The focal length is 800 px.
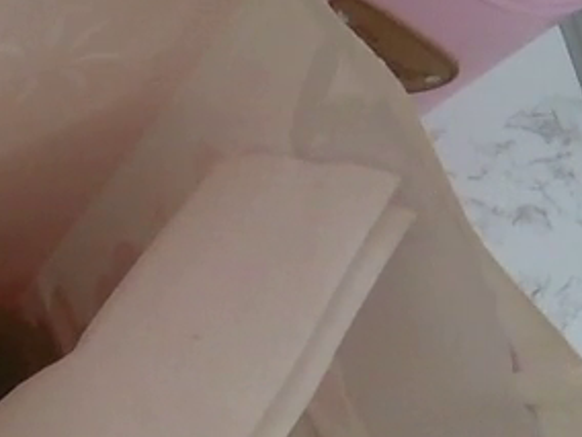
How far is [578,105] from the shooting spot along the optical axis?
0.493 metres

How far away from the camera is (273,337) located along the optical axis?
0.099 metres

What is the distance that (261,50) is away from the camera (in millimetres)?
109

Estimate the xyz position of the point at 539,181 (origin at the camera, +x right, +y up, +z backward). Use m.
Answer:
(0.133, 0.019, -0.464)

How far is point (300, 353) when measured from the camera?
0.095m

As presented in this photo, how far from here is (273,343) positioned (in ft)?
0.321

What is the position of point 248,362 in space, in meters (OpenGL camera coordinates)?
(-0.005, -0.018, -0.098)

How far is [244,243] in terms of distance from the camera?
111 millimetres

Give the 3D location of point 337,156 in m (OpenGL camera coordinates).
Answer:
(0.006, 0.008, -0.111)

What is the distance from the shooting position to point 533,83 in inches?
19.01

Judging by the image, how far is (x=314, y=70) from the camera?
105 mm

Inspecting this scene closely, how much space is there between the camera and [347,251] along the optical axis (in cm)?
10.2
